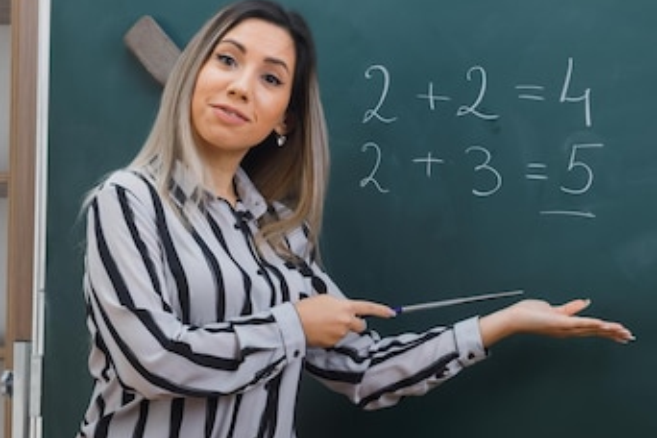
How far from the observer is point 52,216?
297cm

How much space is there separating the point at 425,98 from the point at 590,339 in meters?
0.50

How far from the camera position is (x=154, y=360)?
91.4 inches

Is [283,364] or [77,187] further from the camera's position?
[77,187]

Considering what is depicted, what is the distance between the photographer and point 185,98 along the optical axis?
2.57 metres

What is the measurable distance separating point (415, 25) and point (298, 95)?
34 cm

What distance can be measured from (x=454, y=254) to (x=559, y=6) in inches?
18.1

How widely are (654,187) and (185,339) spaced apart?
906mm

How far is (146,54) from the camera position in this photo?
9.67 feet

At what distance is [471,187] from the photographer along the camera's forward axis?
2.84 meters

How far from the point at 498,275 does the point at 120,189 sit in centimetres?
72

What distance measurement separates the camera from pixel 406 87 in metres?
2.88

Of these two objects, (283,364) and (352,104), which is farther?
(352,104)

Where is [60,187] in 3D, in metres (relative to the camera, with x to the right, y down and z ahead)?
(-0.48, -0.06, 2.97)

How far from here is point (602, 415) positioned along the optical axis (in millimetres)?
2750

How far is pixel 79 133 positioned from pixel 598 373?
3.33ft

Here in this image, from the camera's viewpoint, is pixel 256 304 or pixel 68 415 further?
pixel 68 415

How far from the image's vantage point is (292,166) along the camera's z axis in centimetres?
268

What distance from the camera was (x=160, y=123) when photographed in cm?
257

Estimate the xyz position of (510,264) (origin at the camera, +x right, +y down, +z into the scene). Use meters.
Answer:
(0.31, 0.08, 2.81)

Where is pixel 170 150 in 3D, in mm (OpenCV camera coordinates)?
(-243, -105, 2527)
